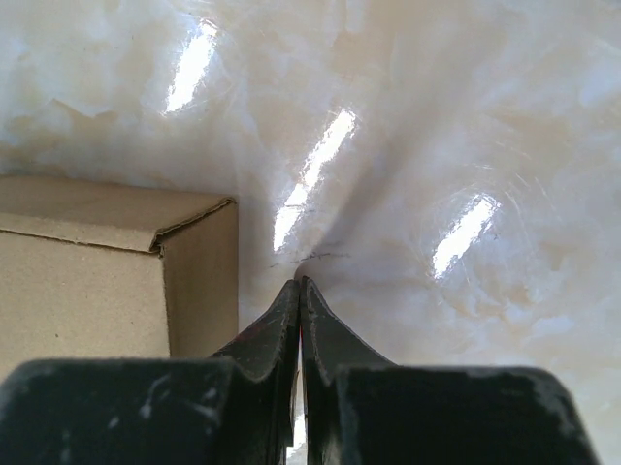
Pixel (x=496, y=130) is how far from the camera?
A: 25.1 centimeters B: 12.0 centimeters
B: 12.0 centimeters
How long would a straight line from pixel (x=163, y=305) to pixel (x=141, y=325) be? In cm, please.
1.2 centimeters
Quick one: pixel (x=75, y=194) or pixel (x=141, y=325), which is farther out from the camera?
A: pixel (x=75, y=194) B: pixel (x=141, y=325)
A: pixel (x=75, y=194)
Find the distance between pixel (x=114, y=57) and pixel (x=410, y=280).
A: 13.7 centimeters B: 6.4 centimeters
A: 13.7 centimeters
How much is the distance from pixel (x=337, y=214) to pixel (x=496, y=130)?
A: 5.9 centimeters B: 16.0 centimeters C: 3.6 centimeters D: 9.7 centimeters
A: 5.9 centimeters
